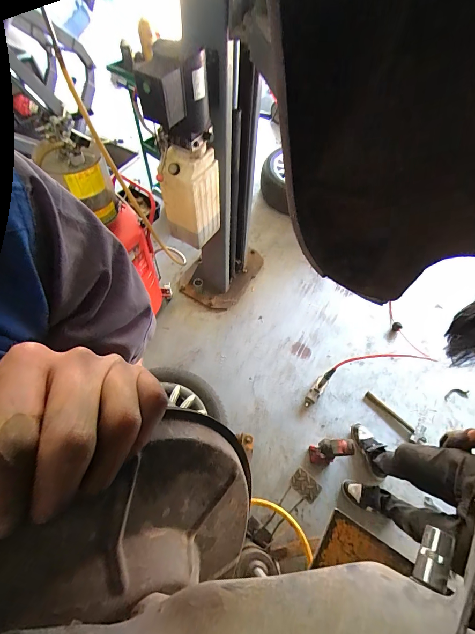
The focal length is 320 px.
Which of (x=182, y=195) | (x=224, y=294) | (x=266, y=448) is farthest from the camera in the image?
(x=224, y=294)

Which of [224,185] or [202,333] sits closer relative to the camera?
[224,185]

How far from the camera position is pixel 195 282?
203.4 cm

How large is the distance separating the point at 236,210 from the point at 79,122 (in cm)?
100.2

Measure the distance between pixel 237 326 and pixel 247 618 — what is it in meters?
1.901

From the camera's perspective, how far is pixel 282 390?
6.071ft

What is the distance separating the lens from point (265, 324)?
2.061m

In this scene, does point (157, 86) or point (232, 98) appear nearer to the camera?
point (157, 86)

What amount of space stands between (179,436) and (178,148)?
119.1 centimetres

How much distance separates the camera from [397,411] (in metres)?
1.793

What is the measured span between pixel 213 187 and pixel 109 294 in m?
1.208

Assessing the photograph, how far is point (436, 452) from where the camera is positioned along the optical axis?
1.096 m

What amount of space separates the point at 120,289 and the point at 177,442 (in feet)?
0.471

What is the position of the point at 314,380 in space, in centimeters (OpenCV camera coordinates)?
(43.9, 36.3, 182.3)

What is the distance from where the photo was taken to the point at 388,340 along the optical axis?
6.625 feet

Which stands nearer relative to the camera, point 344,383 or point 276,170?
point 344,383

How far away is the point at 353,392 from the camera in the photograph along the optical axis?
1862mm

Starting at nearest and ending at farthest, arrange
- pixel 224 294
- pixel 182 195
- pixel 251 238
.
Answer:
1. pixel 182 195
2. pixel 224 294
3. pixel 251 238

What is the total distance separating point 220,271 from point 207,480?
1.940m

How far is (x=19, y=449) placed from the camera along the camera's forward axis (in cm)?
11.2

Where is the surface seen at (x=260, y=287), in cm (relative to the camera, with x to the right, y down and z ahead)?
(16.1, -20.5, 220.4)

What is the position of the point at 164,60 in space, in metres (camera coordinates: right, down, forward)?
(-0.216, -0.754, 0.941)

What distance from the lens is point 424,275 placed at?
211.9 centimetres
